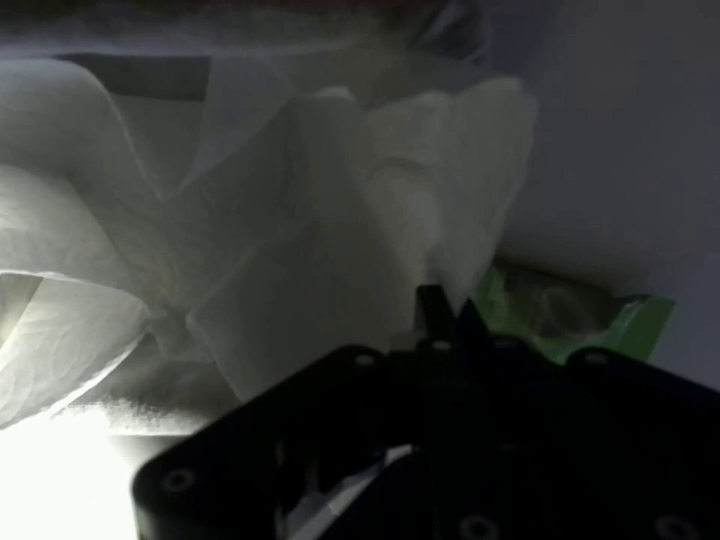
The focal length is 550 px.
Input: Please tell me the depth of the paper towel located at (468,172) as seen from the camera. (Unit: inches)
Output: From where the picture was taken, the paper towel located at (468,172) is about 6.3 in away.
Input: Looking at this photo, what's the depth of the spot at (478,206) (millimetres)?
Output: The spot at (478,206) lies at roughly 162 mm from the camera.
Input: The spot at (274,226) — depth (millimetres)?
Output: The estimated depth of the spot at (274,226) from the camera is 233 mm.
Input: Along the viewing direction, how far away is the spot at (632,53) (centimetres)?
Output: From the viewpoint of this photo, the spot at (632,53) is 22.0 cm away.
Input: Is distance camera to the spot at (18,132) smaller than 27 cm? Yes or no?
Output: Yes
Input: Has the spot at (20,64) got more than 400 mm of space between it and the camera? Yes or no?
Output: No
